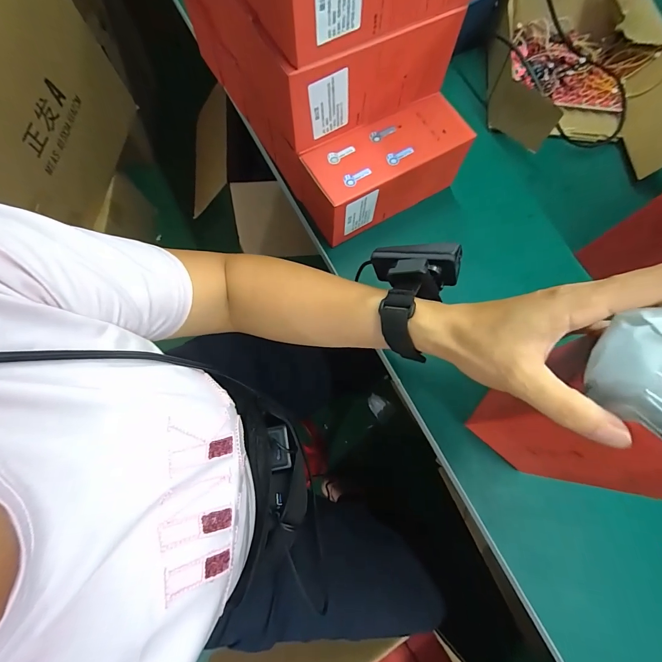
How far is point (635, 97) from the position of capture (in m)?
0.46

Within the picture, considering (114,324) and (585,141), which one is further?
(585,141)

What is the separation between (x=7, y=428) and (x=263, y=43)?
13.75 inches

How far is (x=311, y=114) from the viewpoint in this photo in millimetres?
331

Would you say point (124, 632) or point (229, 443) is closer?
point (124, 632)

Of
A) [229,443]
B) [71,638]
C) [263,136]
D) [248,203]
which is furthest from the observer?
[248,203]

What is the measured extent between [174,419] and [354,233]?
30.1cm

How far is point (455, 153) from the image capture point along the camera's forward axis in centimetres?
38.4

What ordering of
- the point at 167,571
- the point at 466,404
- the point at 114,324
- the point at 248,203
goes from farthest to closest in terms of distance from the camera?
the point at 248,203 → the point at 466,404 → the point at 114,324 → the point at 167,571

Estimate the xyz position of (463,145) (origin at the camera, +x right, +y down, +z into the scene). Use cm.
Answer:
(14.7, -20.6, 38.0)

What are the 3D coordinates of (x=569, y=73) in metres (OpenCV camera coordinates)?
(0.331, -0.358, 0.475)

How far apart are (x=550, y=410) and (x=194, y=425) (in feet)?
0.72

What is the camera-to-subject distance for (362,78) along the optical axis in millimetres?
324

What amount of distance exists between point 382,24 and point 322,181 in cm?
13.5

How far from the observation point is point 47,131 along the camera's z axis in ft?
2.17

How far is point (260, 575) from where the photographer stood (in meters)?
0.44

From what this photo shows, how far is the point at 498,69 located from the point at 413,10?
22.5 centimetres

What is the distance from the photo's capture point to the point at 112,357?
0.727ft

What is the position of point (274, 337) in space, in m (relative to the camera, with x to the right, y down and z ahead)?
(-0.060, 0.006, 0.359)

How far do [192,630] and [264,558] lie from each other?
0.25 meters

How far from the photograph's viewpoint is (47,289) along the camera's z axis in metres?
0.19

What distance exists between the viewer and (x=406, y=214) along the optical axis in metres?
0.45

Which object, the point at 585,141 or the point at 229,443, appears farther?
the point at 585,141
